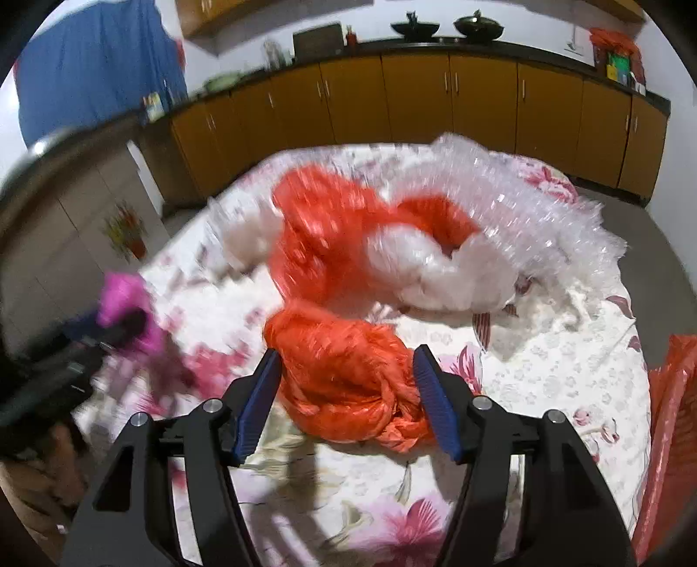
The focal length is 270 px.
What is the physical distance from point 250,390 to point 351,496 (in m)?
0.08

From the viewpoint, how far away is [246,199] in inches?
14.19

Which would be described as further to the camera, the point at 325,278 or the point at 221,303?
the point at 221,303

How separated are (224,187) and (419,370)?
193.0 cm

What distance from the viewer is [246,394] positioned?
3.07 inches

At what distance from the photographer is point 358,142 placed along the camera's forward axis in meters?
1.50

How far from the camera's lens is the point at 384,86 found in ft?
3.89

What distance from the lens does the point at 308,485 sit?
0.11 metres

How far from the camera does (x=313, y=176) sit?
0.19 metres

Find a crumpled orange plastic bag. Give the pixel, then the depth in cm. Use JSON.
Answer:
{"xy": [349, 375], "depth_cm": 10.0}

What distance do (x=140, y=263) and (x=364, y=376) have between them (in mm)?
912

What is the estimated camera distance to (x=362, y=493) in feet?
0.34

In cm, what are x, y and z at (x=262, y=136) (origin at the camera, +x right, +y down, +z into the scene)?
(-61.9, -104.7, 164.5)

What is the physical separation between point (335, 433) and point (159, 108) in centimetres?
228.5

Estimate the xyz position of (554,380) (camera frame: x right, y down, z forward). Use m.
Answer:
(0.123, 0.058, 0.118)

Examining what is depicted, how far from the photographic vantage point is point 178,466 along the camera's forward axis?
117 millimetres

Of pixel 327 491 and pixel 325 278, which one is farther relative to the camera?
pixel 325 278

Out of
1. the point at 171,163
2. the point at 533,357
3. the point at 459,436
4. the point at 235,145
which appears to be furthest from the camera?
the point at 235,145

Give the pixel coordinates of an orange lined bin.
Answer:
[671, 428]
